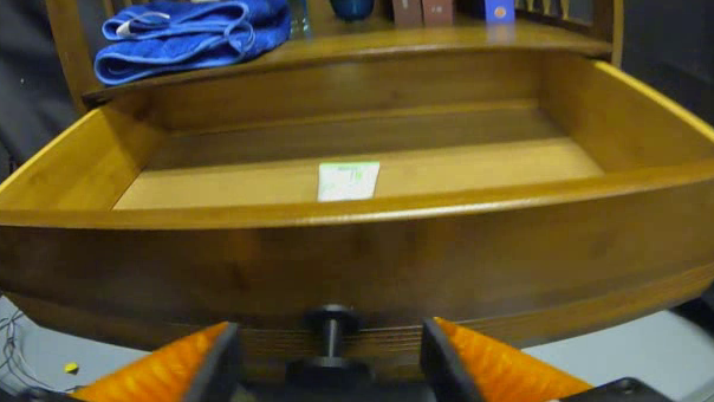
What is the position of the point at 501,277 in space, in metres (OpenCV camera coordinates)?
(0.057, 0.035, 0.143)

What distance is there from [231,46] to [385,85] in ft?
0.647

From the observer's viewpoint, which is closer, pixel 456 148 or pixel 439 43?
pixel 439 43

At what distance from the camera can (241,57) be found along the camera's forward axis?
0.998ft

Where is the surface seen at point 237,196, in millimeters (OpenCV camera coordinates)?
(-110, -3, 343)

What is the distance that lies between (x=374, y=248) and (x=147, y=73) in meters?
0.313

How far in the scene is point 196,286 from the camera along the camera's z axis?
5.74 inches

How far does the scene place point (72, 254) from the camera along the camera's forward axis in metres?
0.139

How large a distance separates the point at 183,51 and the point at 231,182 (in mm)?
152

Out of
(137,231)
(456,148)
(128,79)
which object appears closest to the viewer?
(137,231)

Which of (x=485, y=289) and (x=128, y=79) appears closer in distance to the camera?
(x=485, y=289)

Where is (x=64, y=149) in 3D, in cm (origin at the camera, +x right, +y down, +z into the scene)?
(-24.6, -4.5, 25.6)

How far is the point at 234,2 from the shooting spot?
0.303 m

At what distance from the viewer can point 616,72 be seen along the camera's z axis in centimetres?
27.1

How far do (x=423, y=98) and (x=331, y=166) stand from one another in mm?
165

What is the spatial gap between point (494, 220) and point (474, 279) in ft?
0.111

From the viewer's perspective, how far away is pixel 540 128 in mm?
405

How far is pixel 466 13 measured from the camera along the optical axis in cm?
49.5

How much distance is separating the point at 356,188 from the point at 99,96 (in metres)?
0.280

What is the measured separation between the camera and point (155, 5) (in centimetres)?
35.2

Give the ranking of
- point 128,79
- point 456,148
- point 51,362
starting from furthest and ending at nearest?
point 51,362
point 456,148
point 128,79

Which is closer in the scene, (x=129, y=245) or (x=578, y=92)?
(x=129, y=245)

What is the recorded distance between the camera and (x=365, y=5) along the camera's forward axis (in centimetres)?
48.4
